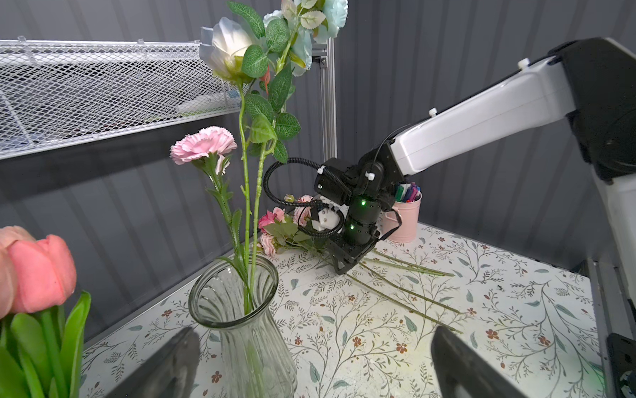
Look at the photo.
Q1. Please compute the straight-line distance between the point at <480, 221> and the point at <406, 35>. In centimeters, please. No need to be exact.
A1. 51 cm

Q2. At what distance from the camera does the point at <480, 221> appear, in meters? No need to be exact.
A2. 0.68 m

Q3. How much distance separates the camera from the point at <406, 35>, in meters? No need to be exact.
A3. 0.62 m

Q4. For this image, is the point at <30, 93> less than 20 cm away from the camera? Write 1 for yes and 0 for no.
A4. 0

